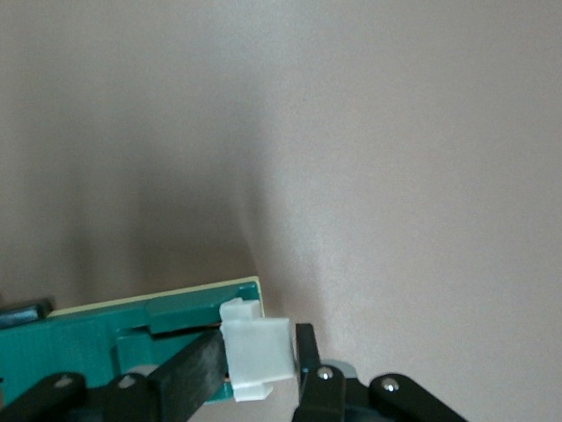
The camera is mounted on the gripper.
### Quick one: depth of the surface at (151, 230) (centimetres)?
19.9cm

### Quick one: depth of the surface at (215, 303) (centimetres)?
15.2cm

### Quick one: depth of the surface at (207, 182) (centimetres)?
20.4cm

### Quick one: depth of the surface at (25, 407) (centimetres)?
9.6cm

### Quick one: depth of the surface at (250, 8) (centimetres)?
21.4cm

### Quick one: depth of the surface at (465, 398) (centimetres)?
20.8cm

